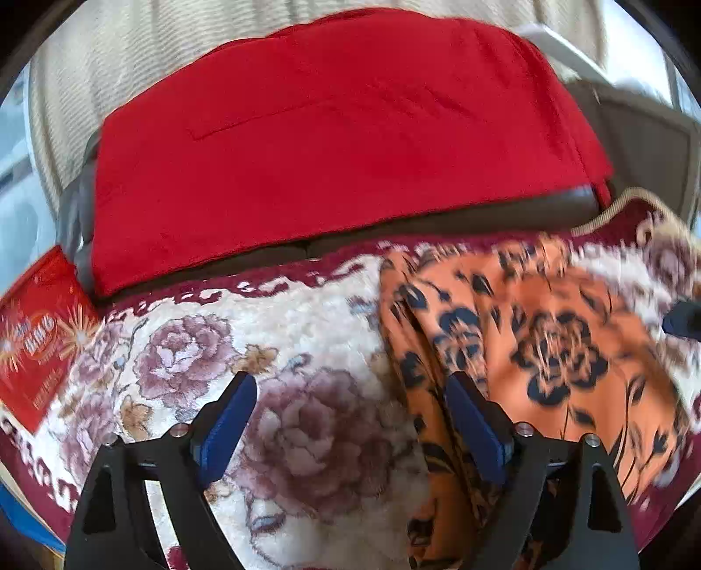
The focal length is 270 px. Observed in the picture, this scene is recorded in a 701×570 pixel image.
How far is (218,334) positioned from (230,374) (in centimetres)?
6.2

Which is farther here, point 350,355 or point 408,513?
point 350,355

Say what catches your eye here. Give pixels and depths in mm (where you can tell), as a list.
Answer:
- red printed packet (40,338)
- floral blanket (197,351): 263 mm
- red cover (333,145): 377 mm

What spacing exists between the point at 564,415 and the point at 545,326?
0.066 m

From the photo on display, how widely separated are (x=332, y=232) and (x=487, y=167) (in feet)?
0.921

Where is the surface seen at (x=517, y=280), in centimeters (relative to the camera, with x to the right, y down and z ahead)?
(14.8, -1.9, 20.3)

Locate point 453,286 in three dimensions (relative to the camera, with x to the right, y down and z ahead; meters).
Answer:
(0.078, -0.012, 0.190)

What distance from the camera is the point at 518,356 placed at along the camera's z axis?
14.7 cm

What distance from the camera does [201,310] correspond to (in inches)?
12.43

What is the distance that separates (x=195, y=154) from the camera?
0.386 m

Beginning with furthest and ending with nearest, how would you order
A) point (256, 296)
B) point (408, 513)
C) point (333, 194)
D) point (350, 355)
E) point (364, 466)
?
point (333, 194)
point (256, 296)
point (350, 355)
point (364, 466)
point (408, 513)

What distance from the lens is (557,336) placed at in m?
0.149

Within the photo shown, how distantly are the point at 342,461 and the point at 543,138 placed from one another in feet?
1.927

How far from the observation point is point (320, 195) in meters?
0.390

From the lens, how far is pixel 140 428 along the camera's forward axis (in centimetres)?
18.3

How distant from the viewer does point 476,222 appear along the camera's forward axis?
37.9 centimetres

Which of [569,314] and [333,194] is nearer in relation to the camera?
[569,314]

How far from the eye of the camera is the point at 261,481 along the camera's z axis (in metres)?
0.161
